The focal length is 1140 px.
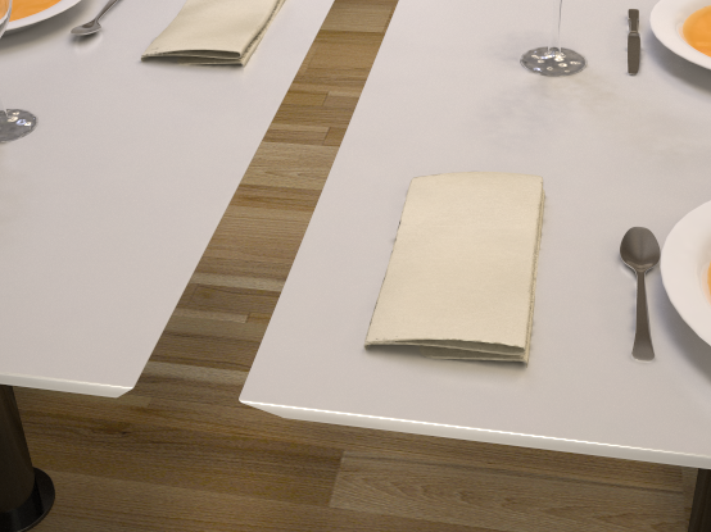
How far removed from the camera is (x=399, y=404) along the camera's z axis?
957 mm

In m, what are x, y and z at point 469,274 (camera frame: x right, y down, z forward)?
(0.11, 0.01, 1.07)

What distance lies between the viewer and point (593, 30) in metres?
1.52

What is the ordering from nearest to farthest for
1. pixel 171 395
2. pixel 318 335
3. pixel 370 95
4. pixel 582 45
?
pixel 318 335
pixel 370 95
pixel 582 45
pixel 171 395

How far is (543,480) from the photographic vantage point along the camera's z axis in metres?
1.90

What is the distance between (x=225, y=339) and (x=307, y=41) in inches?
33.0

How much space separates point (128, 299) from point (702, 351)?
1.71ft

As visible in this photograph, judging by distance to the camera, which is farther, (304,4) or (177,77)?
(304,4)

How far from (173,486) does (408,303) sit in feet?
3.27

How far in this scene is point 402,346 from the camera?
1.01 m

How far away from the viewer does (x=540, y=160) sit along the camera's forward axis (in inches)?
49.3

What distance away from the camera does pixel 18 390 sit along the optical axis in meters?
2.11

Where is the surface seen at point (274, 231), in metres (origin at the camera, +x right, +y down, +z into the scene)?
(-0.18, -0.08, 2.49)

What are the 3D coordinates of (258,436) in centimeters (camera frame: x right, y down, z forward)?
(-17, 29, 200)

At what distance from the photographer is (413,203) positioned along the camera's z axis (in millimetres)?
1176

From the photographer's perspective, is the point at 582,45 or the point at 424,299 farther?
the point at 582,45

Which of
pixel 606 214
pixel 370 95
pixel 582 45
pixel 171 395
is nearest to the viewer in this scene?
pixel 606 214

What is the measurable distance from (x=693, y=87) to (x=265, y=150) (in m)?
1.53

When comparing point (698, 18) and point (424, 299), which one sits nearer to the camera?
point (424, 299)

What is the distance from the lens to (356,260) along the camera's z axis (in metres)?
1.12

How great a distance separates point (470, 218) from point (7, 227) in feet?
1.58

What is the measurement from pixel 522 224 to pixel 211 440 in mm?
1022

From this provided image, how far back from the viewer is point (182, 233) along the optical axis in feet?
3.82
